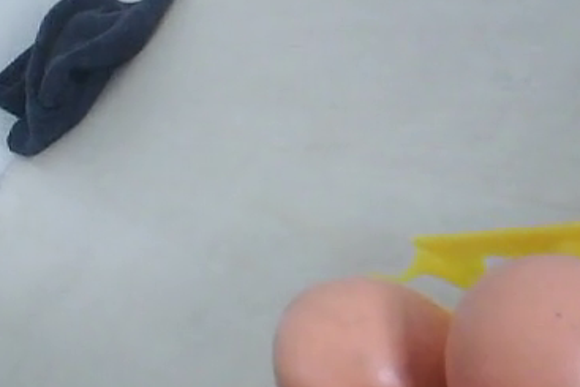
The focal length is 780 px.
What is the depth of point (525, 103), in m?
0.283
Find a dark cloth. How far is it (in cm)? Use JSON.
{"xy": [76, 56], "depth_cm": 63.4}
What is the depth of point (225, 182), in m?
0.412
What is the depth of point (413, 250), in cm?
27.9
